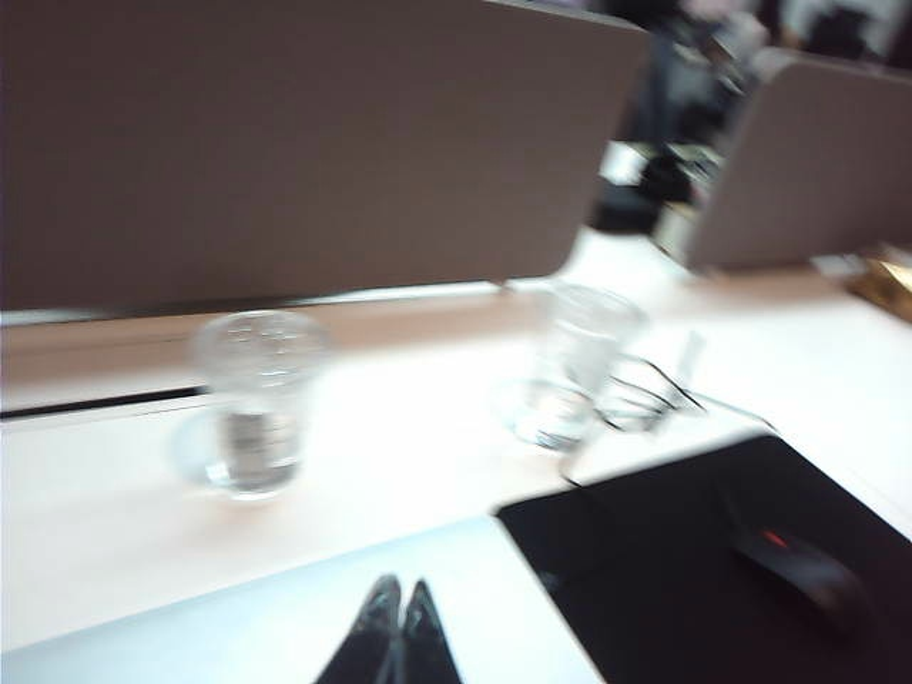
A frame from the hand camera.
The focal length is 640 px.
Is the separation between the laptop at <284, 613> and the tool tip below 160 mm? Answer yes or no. no
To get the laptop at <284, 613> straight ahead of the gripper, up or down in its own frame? down
